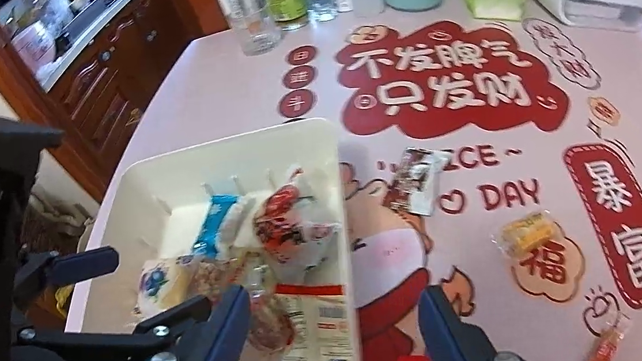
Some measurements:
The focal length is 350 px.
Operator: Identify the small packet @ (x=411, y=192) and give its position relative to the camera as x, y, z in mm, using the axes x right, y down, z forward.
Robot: (76, -8, 340)
